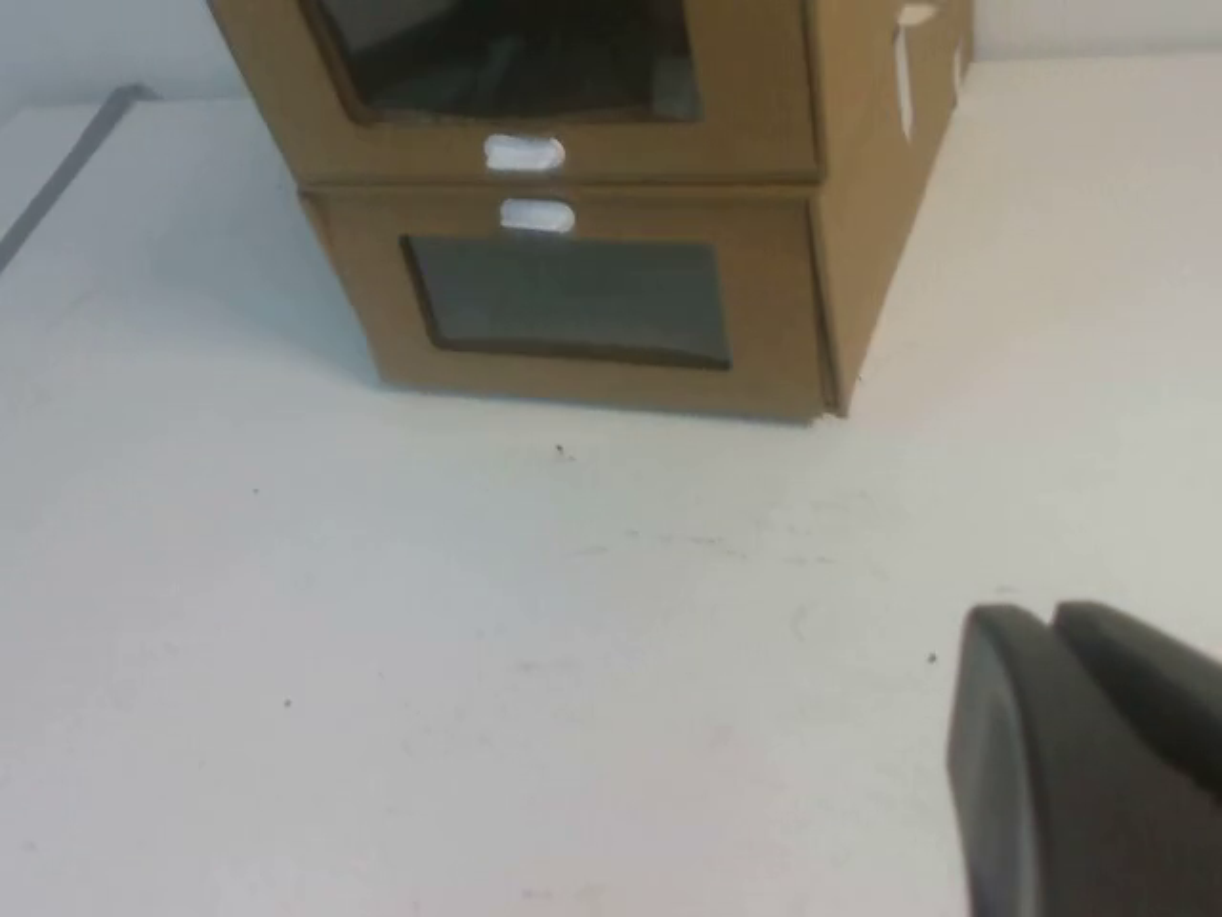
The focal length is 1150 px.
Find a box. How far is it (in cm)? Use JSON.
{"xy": [375, 90], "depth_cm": 51.6}
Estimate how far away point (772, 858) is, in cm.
43.1
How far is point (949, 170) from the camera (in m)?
0.689
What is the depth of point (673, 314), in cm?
55.5
